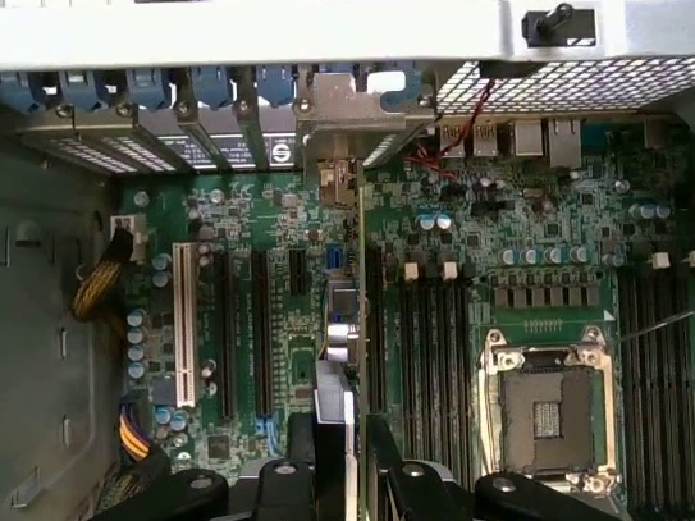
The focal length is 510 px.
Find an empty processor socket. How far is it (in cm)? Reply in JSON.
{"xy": [545, 403], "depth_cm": 27.9}
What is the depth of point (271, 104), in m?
0.165
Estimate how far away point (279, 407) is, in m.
0.277
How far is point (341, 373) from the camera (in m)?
0.137
